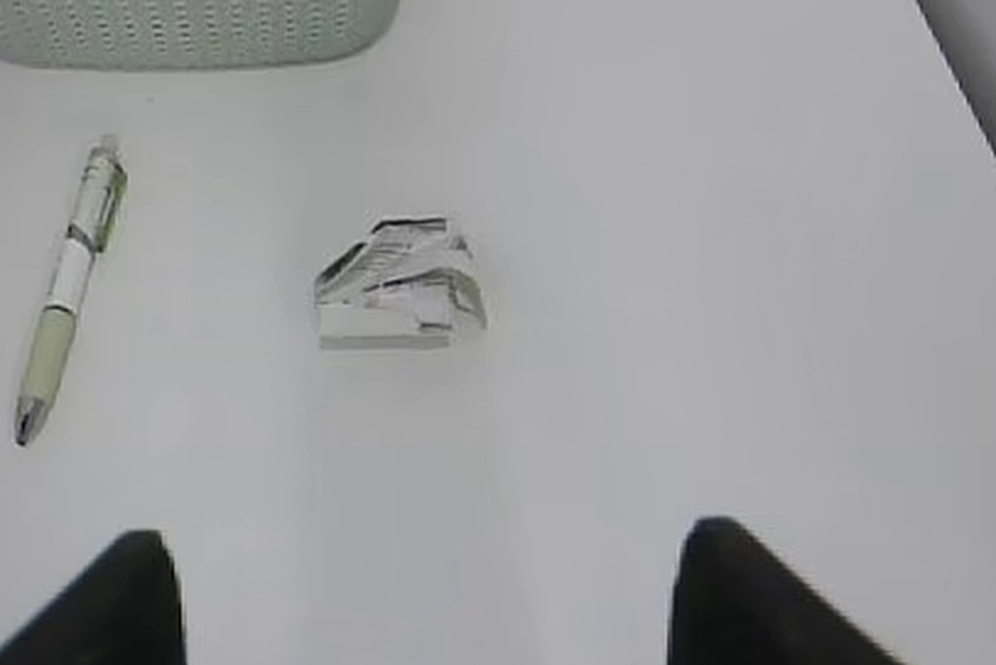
Measure the gap from the fingertips to the waste paper at x=401, y=283.
(A) 8 in
(B) 13 in
B
